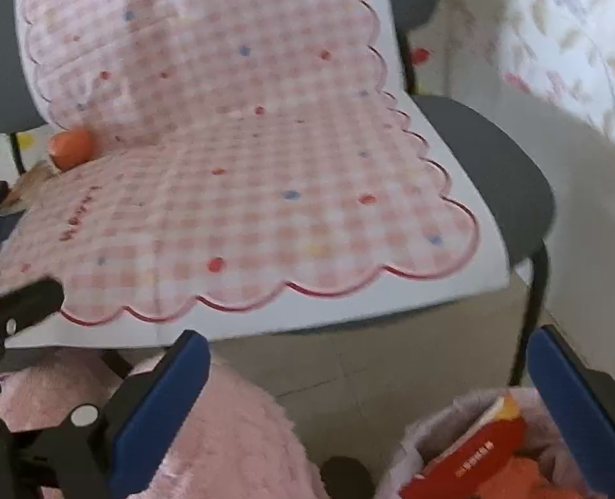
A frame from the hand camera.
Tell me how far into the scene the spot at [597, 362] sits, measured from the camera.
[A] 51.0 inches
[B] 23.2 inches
[B] 23.2 inches
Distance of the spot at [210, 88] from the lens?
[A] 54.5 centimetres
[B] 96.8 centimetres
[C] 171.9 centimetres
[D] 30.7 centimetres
[A] 54.5 centimetres
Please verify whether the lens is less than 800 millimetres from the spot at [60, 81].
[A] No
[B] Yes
[B] Yes
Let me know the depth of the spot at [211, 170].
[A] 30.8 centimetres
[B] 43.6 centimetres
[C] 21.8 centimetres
[B] 43.6 centimetres
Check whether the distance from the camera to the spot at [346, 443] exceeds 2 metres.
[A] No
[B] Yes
[A] No
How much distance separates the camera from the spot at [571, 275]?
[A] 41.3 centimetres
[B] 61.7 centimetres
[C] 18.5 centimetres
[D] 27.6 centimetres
[B] 61.7 centimetres
